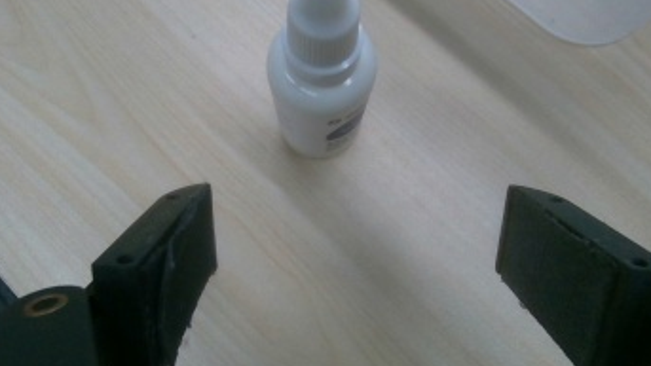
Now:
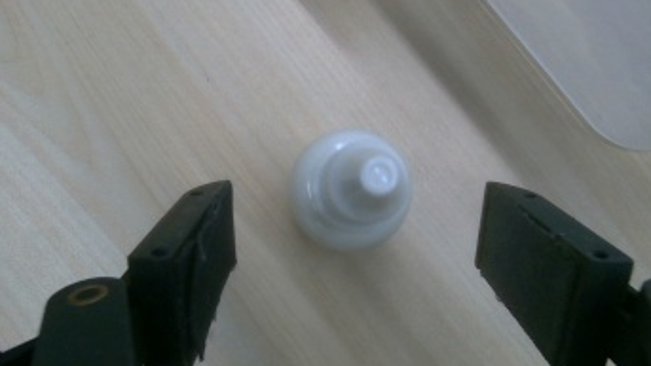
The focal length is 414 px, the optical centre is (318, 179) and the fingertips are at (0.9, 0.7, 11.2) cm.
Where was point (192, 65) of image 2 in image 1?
[178, 26]
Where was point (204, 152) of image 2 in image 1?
[196, 98]
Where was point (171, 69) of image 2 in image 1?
[159, 32]
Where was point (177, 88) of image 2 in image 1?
[166, 47]
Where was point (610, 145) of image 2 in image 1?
[568, 44]
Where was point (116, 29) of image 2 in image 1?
[108, 6]
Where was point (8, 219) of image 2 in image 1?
[24, 180]
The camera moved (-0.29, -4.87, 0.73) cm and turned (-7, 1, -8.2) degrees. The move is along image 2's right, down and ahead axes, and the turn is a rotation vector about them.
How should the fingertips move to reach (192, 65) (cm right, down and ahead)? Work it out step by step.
Same point in image 1: (178, 26)
Lens distortion: small
Corrected for the turn = (178, 26) rotated by (7, -1, 8.2) degrees = (190, -56)
Parallax in y = -56 - 65 = -121 px
Pixels from centre = -56 - 179 = -235 px
Depth = (focal length × move down - pixels from centre × move ahead) / parallax = (414 × (-4.87) - (-235) × 0.73) / (-121) = (-2016.18 - (-171.55)) / (-121) = -1844.63 / (-121) = 15.2 cm
Right of the camera = (x - centre x) × depth / focal length = (192 - 318) × 15.2 / 414 = -4.6 cm
Down from the camera = (y - centre y) × depth / focal length = (65 - 179) × 15.2 / 414 = -4.2 cm
Offset = (right, down, depth) - fingertips = (-4.6, -4.2, 15.2) - (0.9, 0.7, 11.2) = (-5.5, -4.9, 4.0) cm
If I closed now, would that point be between the fingertips? no
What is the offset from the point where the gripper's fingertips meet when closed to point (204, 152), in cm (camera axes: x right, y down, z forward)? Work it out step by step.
Same point in image 1: (196, 98)
Lens distortion: small
Corrected for the turn = (196, 98) rotated by (7, -1, 8.2) degrees = (201, 25)
Parallax in y = 25 - 152 = -127 px
Pixels from centre = 25 - 179 = -154 px
Depth = (focal length × move down - pixels from centre × move ahead) / parallax = (414 × (-4.87) - (-154) × 0.73) / (-127) = (-2016.18 - (-112.42)) / (-127) = -1903.76 / (-127) = 15.0 cm
Right of the camera = (x - centre x) × depth / focal length = (204 - 318) × 15.0 / 414 = -4.1 cm
Down from the camera = (y - centre y) × depth / focal length = (152 - 179) × 15.0 / 414 = -1.0 cm
Offset = (right, down, depth) - fingertips = (-4.1, -1.0, 15.0) - (0.9, 0.7, 11.2) = (-5.0, -1.7, 3.8) cm
If I closed now, would that point be between the fingertips? no
